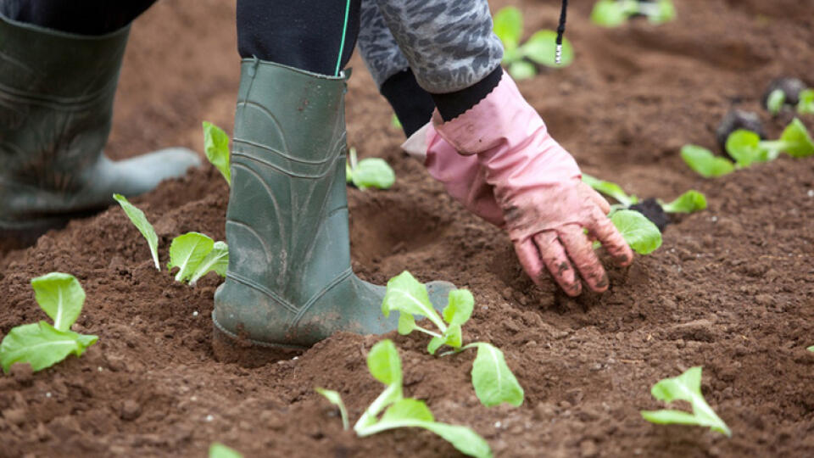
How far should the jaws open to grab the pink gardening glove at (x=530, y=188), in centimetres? 12cm
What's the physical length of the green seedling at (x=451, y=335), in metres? 0.19m
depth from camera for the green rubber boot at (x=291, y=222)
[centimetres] 136cm
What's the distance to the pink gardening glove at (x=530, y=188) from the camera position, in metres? 1.45m
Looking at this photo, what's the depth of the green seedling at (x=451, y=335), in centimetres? 131cm
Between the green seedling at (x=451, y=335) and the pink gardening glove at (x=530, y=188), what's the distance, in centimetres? 23cm
